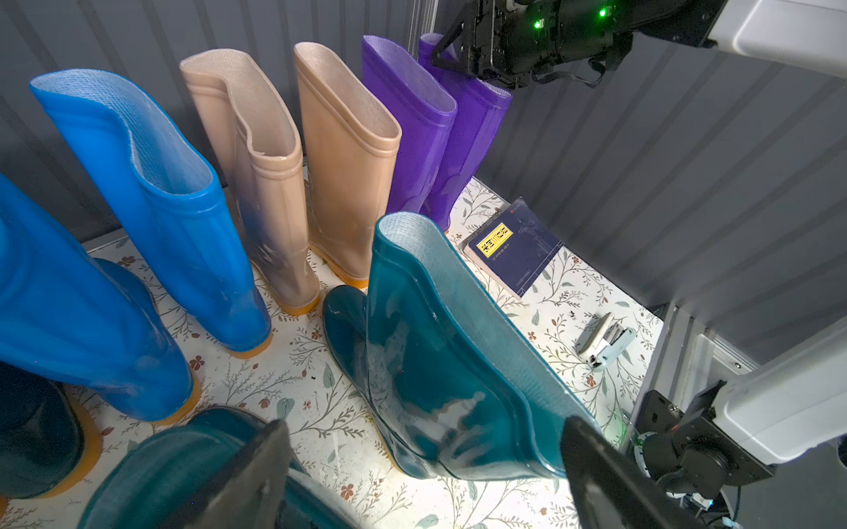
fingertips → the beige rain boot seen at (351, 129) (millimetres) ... 248
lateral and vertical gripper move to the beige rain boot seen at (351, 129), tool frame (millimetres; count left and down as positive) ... [+65, -68]
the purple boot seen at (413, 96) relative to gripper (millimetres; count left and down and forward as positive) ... [+10, -94, +277]
